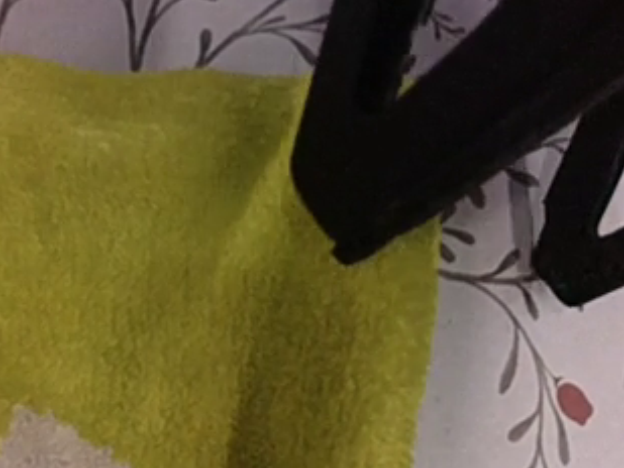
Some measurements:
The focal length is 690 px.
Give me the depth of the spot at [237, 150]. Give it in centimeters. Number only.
10.7
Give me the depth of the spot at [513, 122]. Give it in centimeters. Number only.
6.4
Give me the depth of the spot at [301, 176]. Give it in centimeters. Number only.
8.7
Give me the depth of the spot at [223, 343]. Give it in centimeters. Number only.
10.1
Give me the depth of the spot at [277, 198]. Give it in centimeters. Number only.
10.5
